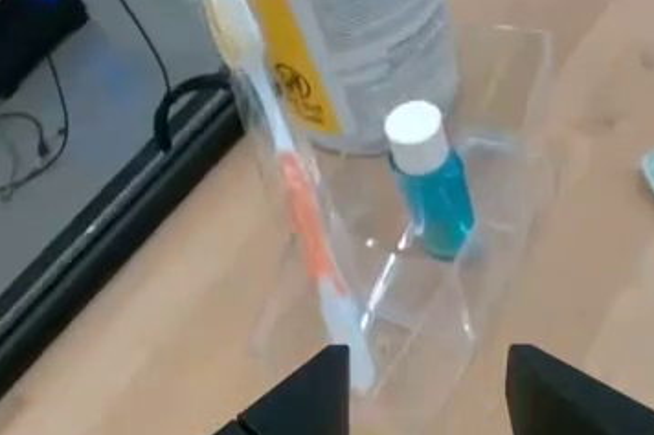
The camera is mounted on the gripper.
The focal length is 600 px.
If you swept your gaze across the photo from one side edge to the other, which edge, left or right, should you start from to reach the small blue tube seen at [432, 200] as early as possible?

Right.

If a robot misplaced the orange-and-white toothbrush seen at [283, 164] onto the small blue tube seen at [432, 200]'s location, which direction in the image fixes it, left or right?

Left.

